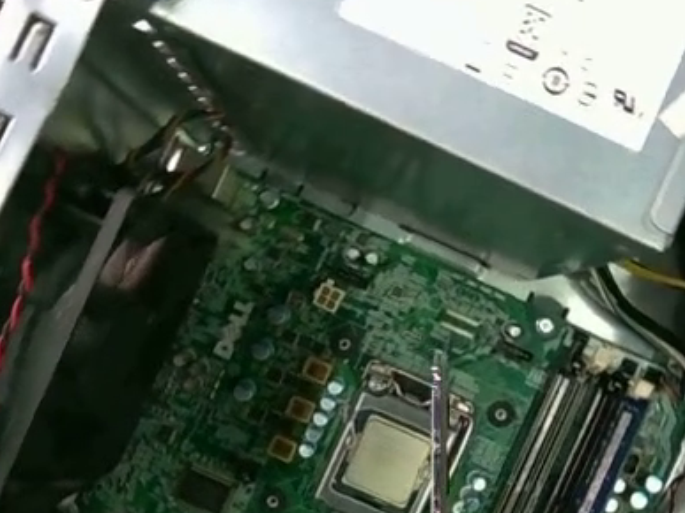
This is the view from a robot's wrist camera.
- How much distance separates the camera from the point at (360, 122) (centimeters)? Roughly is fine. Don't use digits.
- eighteen centimetres
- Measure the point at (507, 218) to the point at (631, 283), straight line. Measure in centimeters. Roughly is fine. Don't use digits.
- fourteen centimetres
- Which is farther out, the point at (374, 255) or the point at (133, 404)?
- the point at (374, 255)
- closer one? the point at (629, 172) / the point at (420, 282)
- the point at (629, 172)
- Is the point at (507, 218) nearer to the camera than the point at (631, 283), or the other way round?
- the point at (507, 218)
